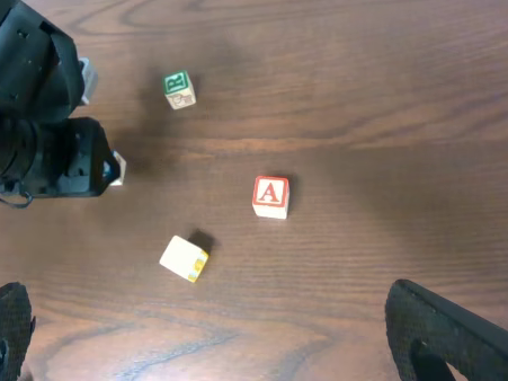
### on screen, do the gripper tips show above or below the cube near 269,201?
Below.

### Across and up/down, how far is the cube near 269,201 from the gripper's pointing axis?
Right: 6.0cm and down: 9.0cm.

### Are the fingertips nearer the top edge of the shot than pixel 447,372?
Yes.

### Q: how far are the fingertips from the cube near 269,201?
About 25.1cm.

